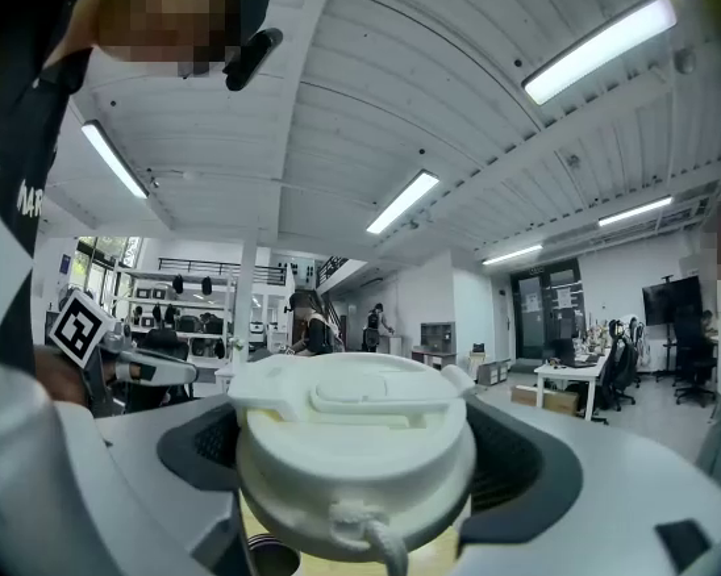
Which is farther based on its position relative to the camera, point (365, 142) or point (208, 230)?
point (208, 230)

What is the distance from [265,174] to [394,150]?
1.51 m

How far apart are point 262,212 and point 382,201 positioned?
1.87 meters

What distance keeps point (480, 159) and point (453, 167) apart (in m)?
0.32

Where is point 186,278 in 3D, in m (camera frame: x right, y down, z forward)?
(-2.607, -0.177, 2.413)

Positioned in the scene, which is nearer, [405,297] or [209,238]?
[209,238]

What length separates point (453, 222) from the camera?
3142mm

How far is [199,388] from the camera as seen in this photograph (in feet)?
8.01

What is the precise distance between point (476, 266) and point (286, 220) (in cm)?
419.0

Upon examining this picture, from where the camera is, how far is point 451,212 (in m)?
2.86

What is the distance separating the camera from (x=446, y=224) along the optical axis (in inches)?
126.41

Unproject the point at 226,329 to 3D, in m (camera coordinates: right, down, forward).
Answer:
(-1.923, 0.580, 2.504)

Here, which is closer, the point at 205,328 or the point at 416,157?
the point at 416,157

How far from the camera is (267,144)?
5.493ft

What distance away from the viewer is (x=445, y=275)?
4030mm

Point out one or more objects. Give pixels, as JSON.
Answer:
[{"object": "short white cord", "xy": [388, 563]}, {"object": "lid", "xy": [351, 458]}]

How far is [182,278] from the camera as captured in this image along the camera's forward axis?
2.31 meters

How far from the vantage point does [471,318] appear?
387.3cm
